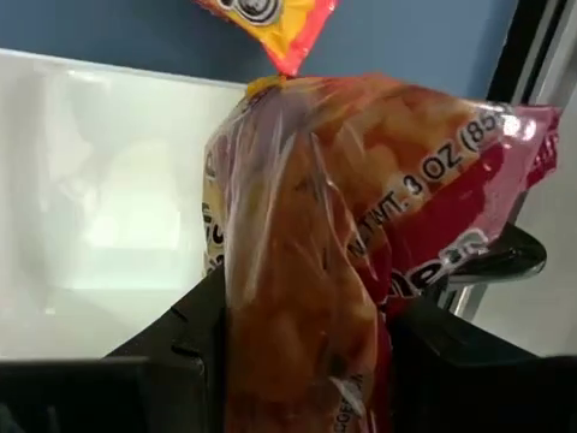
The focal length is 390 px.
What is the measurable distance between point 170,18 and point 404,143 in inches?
6.06

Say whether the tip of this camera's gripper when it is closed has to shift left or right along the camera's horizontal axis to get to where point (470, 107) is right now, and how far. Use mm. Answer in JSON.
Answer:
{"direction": "right", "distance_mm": 28}

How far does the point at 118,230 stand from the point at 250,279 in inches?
6.28

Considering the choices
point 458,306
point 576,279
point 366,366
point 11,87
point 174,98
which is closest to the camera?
point 366,366

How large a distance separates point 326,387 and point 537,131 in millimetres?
59

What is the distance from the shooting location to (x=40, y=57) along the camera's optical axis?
0.519 feet

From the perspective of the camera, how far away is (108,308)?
218 millimetres

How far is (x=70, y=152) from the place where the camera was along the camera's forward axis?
18.5 cm

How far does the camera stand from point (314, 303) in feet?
0.228

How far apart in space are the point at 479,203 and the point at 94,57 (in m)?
0.176

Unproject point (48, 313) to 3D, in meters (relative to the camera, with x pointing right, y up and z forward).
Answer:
(-0.134, -0.054, 0.211)

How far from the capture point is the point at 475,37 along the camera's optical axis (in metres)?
0.237

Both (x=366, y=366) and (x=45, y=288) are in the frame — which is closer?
(x=366, y=366)

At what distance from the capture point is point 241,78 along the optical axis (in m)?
0.201

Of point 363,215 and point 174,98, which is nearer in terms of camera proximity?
point 363,215

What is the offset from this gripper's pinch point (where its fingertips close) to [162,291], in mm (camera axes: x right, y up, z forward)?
(-78, -26, 120)

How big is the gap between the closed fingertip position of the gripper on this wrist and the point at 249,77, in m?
0.131

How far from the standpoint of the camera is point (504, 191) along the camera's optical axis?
74 mm

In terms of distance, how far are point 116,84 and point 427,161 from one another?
0.161m

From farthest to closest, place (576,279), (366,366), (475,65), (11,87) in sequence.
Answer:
(576,279) → (475,65) → (11,87) → (366,366)

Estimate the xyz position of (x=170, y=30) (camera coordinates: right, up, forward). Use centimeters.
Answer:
(-5.6, 8.8, 18.2)

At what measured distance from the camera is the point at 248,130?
0.294 feet

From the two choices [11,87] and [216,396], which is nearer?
[216,396]

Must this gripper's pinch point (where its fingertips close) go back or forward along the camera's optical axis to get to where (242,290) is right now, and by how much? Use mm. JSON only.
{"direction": "back", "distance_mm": 34}

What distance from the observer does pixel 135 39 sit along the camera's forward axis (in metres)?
0.178

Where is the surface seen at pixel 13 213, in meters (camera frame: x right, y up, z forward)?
(-0.130, 0.001, 0.178)
